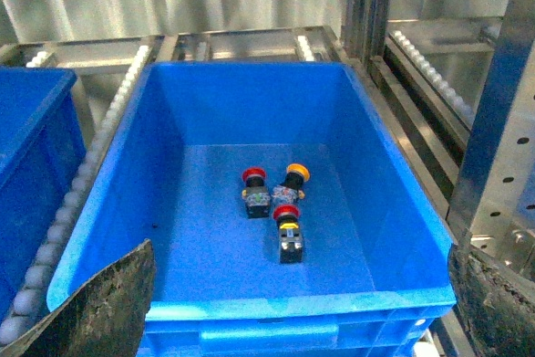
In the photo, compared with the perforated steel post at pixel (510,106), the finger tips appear lower.
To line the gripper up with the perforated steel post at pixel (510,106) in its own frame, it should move 22.9 cm right and 5.0 cm down.
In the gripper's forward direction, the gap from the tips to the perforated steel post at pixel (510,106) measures 26.6 cm.
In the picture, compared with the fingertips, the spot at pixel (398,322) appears lower.
